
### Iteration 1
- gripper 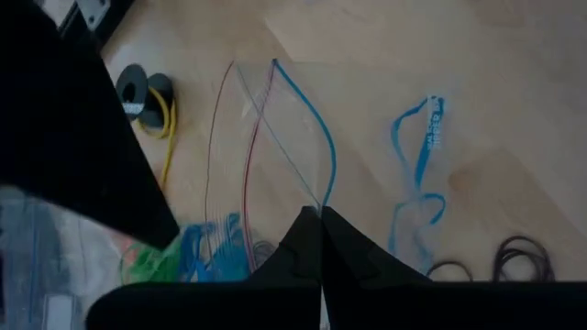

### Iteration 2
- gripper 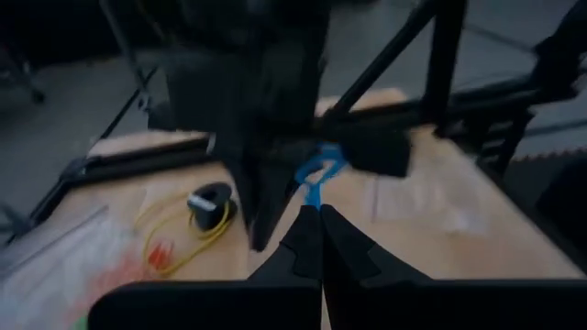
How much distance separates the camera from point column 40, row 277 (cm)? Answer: Roughly 40.4 centimeters
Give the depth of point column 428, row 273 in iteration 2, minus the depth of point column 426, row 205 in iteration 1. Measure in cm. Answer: 10.7 centimeters
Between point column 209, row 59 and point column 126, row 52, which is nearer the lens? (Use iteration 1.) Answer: Point column 209, row 59
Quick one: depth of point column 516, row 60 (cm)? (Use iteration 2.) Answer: Roughly 226.1 centimeters
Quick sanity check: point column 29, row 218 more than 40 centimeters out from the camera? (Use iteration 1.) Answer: No
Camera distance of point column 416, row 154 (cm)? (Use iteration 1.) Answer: Roughly 23.1 centimeters
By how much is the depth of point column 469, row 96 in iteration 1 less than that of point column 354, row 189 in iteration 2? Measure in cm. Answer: 24.6 centimeters
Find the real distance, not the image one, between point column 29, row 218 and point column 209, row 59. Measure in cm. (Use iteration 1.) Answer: Roughly 23.7 centimeters
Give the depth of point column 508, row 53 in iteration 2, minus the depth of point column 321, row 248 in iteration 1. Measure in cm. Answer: 231.7 centimeters
